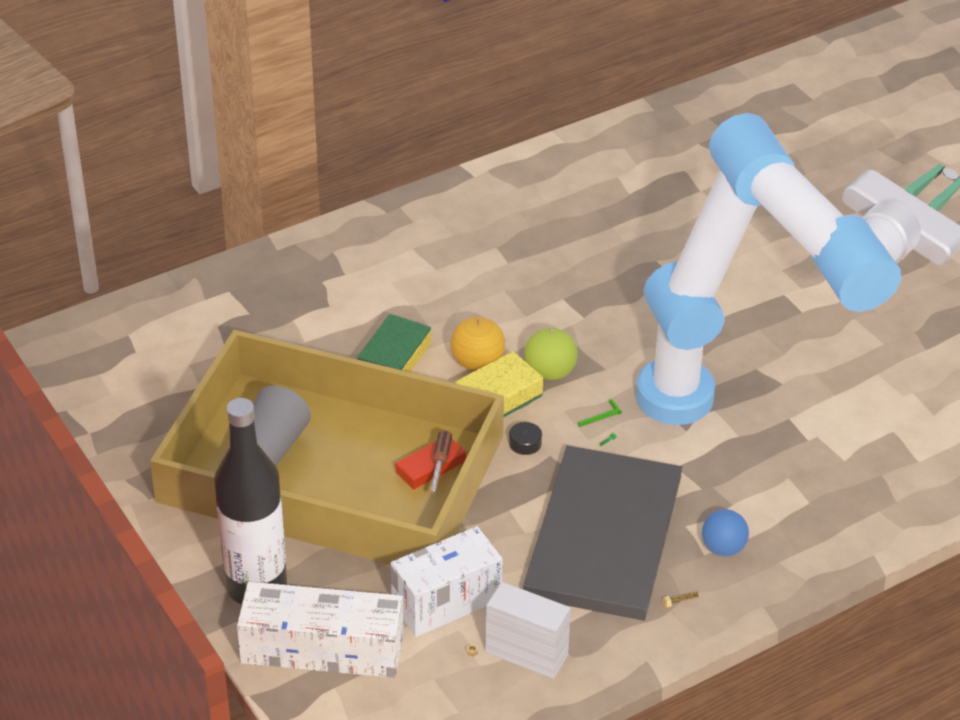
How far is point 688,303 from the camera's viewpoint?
2756 mm

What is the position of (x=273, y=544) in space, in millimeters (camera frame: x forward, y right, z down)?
(2594, -246, 220)

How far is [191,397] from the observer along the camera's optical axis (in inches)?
110.66

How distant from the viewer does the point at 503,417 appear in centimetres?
284.5

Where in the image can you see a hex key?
[603,415]

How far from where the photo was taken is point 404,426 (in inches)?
113.31

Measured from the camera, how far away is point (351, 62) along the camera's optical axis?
469.8cm

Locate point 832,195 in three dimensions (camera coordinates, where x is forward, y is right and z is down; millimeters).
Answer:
(3250, 525, -245)

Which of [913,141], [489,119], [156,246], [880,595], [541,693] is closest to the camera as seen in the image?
[541,693]

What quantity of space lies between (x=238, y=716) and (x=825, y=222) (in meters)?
1.349

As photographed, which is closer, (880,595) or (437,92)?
(880,595)

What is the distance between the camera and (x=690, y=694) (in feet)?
11.312

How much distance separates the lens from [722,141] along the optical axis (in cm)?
266.8

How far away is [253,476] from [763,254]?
3.164 ft

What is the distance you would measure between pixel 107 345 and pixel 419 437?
1.532ft

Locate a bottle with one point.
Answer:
(248,508)

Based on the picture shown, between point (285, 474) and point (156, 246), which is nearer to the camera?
point (285, 474)

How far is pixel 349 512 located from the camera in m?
2.665

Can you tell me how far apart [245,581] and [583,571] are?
411 mm
